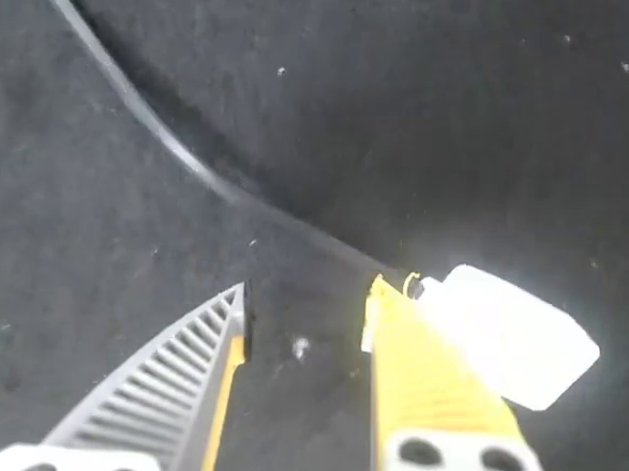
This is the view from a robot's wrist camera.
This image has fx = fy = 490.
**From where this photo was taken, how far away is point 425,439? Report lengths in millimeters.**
Maybe 77mm.

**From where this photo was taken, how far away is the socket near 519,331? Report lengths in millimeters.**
Maybe 150mm.

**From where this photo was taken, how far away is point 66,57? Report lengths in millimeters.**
Maybe 123mm.

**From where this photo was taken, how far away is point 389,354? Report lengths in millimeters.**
Maybe 105mm.

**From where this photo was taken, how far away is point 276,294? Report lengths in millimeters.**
Maybe 158mm.

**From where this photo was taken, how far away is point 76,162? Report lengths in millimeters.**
Maybe 135mm.

